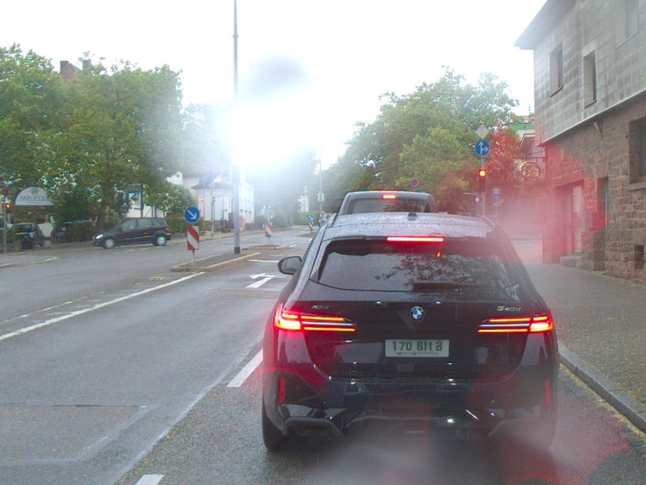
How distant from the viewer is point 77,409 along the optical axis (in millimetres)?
7619

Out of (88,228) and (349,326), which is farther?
(88,228)

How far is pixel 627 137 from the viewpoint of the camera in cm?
1870

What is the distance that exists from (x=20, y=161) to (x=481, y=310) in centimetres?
5452

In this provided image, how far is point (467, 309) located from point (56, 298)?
13.2 meters

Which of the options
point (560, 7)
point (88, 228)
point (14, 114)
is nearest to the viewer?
point (560, 7)

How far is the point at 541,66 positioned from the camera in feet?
85.3

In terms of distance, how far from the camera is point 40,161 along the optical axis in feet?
181

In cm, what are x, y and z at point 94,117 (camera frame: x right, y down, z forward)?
(-1350, -708, 5729)

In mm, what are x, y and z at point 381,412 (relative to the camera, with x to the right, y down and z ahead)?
(330, 905, 5254)

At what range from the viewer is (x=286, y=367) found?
5.32m

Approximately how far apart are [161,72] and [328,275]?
56833 millimetres

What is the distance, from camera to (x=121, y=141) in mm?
56656

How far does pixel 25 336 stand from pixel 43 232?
60.1 metres

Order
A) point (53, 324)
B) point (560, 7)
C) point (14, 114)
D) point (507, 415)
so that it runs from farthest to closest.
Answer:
point (14, 114), point (560, 7), point (53, 324), point (507, 415)

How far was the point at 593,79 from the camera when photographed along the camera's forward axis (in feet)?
68.8

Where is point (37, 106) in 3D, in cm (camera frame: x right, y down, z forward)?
(-1646, -752, 5610)

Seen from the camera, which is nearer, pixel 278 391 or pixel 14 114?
pixel 278 391

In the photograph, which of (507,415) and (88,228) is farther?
(88,228)

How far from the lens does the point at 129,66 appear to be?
57.1 m

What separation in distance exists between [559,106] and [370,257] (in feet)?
64.9

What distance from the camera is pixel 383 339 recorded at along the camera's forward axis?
5.01 metres

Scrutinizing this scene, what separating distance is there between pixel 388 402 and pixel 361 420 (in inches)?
7.0
